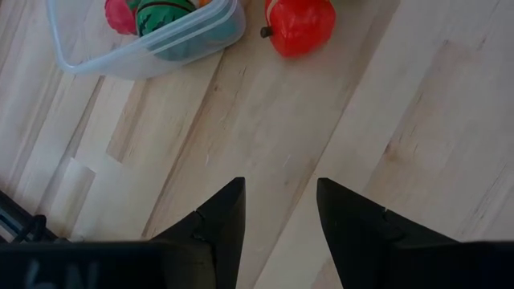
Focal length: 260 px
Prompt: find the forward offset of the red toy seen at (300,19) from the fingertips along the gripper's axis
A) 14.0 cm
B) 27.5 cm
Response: A) 14.0 cm

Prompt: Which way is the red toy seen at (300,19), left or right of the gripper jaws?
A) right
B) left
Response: A) right

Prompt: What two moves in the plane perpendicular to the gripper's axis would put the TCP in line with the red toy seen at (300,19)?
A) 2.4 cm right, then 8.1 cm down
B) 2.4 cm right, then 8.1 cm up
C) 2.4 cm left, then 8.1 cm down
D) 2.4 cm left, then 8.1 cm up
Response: B) 2.4 cm right, then 8.1 cm up

